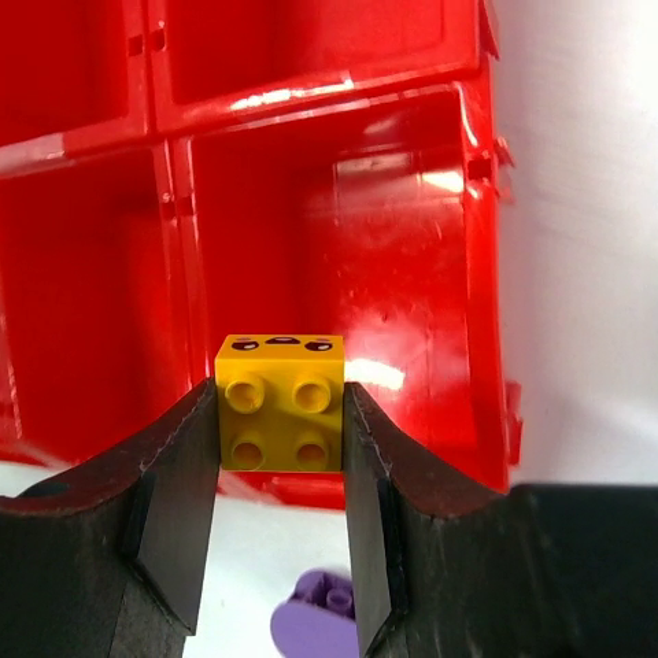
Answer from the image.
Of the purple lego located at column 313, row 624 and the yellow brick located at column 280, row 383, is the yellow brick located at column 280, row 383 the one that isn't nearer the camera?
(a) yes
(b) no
b
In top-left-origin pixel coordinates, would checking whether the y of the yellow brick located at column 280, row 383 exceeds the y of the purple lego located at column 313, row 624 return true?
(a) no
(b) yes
a
